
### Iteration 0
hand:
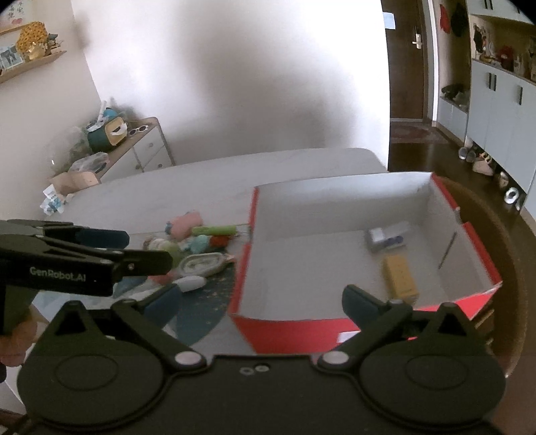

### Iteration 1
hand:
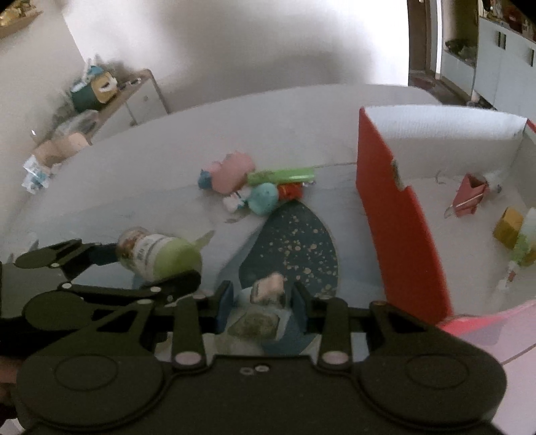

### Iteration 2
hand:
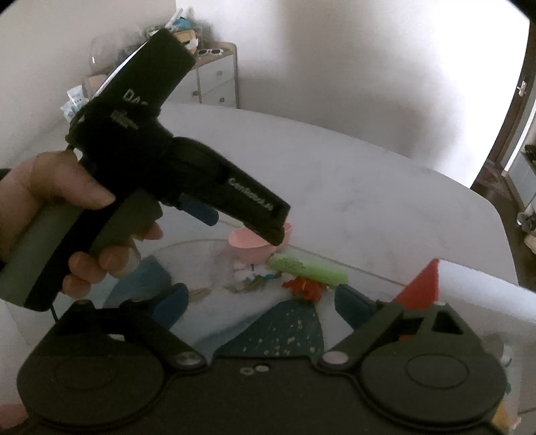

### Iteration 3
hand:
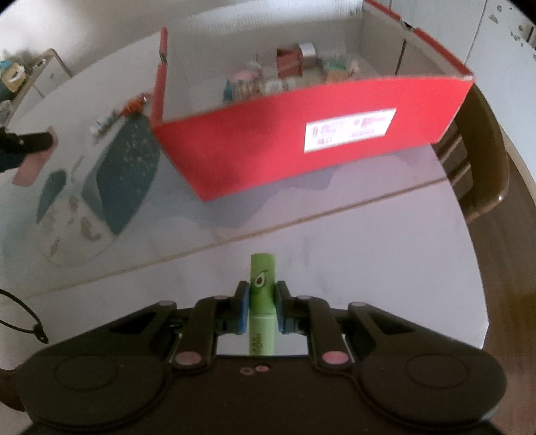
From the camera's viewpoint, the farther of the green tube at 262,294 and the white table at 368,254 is the white table.
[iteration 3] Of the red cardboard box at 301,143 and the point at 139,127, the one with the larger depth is the point at 139,127.
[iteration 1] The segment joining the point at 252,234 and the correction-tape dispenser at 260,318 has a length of 6 in.
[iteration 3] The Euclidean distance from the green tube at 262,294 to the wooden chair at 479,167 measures 13 in.
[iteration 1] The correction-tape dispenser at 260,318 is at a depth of 5 in.
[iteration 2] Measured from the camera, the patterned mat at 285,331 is 8 in away.
